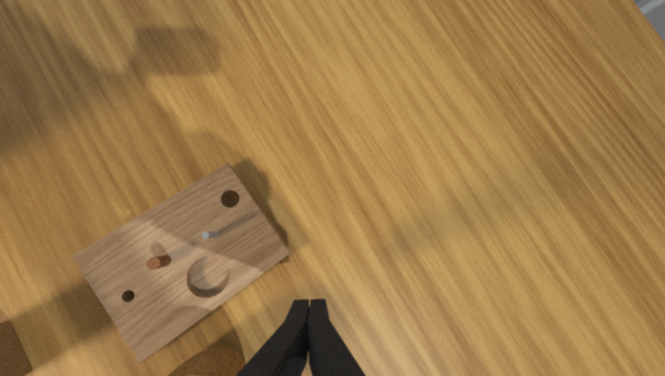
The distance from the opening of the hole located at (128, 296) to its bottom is 0.010 meters.
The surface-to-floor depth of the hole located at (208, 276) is 0.008 meters.
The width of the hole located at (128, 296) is 0.008 meters.
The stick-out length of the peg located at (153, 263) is 0.015 meters.
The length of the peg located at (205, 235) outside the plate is 0.023 meters.
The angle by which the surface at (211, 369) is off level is 88 deg.
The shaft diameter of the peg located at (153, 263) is 0.008 meters.
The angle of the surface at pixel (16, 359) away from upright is 0 deg.
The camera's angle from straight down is 13 deg.
